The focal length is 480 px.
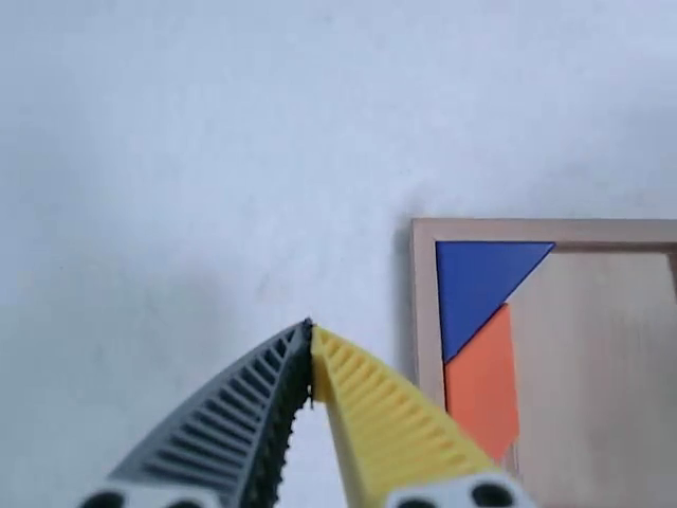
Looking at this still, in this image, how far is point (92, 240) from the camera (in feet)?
0.638

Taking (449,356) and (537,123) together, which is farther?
(537,123)

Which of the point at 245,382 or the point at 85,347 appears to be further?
the point at 85,347

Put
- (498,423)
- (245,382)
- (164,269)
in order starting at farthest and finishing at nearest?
(164,269) > (498,423) > (245,382)

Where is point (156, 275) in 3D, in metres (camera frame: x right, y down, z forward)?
(-0.073, 0.008, 0.190)

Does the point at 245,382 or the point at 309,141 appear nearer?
the point at 245,382

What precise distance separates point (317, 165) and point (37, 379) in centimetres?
13.6

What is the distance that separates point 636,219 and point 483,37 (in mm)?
106

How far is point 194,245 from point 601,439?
171 mm

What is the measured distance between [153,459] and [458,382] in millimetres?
116

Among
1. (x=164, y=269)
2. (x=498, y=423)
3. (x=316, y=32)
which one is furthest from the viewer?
(x=316, y=32)

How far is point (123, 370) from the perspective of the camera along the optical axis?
0.180 meters

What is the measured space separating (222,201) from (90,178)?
2.25 inches

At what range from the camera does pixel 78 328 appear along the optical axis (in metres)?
0.185

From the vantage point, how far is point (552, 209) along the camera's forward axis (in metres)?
0.199

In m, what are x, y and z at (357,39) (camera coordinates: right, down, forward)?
(0.008, -0.100, 0.222)

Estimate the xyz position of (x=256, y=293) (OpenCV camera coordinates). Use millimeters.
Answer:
(-32, 15, 188)

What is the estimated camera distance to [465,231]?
0.188 meters

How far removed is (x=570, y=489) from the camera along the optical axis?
16.9cm

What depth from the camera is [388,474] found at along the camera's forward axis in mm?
80

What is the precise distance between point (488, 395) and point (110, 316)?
14.4 centimetres

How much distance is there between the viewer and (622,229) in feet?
0.628

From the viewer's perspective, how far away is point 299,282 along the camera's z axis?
0.190 m
